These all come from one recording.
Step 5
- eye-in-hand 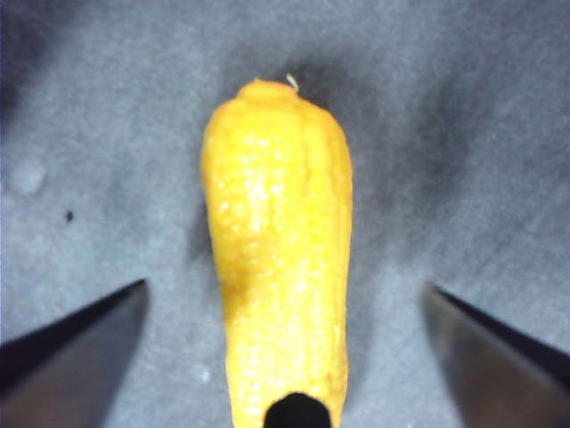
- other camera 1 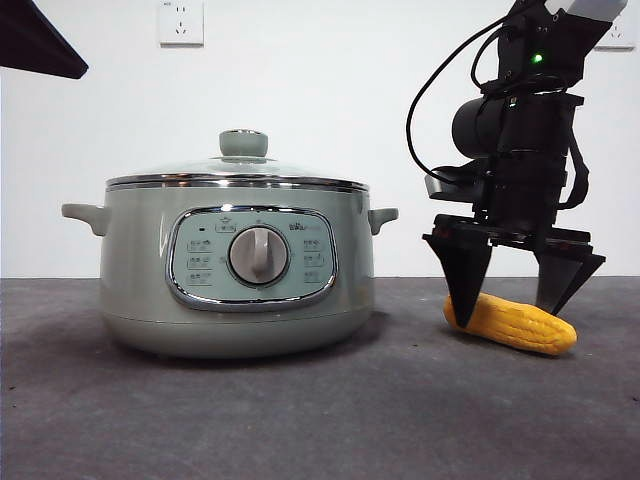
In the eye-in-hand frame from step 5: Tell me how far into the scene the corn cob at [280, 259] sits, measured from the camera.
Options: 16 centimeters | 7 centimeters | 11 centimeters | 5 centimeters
11 centimeters
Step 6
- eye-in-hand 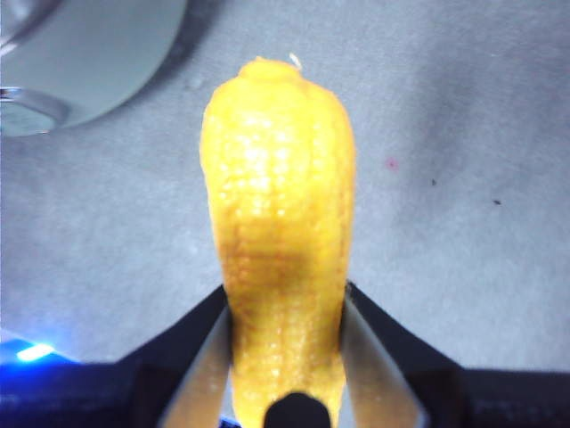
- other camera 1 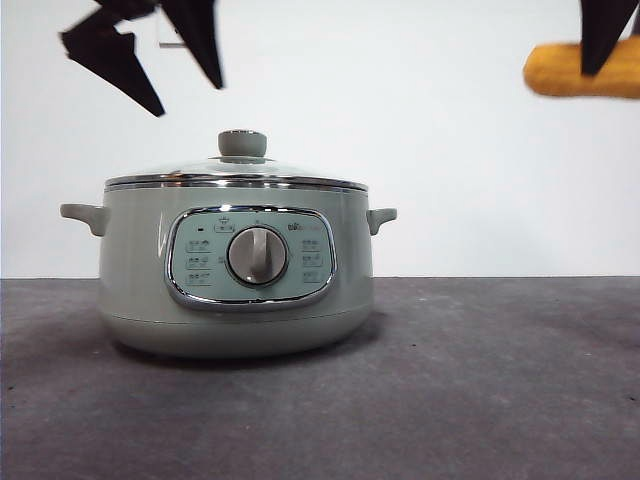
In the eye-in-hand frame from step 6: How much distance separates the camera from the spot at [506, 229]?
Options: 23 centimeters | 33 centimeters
33 centimeters
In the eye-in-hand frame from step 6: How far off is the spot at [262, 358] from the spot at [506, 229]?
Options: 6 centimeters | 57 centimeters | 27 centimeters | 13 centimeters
27 centimeters
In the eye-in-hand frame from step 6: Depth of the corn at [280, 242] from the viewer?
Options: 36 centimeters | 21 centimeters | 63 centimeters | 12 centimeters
12 centimeters
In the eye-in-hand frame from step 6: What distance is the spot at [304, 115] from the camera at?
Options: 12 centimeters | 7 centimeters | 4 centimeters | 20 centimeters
12 centimeters
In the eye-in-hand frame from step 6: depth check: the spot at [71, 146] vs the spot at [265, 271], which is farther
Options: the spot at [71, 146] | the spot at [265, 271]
the spot at [71, 146]
